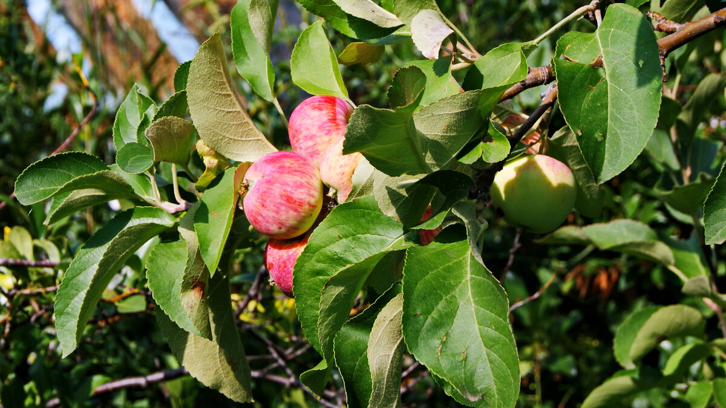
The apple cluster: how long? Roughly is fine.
110 millimeters
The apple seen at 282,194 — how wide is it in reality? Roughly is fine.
50 millimeters
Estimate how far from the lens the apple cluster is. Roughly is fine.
466 millimeters
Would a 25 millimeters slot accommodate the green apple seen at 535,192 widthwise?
no
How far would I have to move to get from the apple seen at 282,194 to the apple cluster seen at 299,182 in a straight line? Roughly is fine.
20 millimeters
